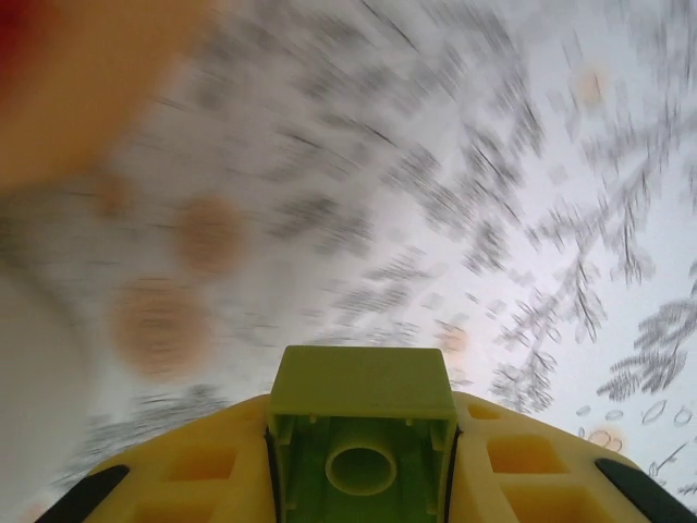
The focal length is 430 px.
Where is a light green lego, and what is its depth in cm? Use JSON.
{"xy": [364, 416], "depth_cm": 6.9}
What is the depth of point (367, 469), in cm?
7.7
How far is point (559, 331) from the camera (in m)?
0.155
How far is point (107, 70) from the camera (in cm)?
13.9
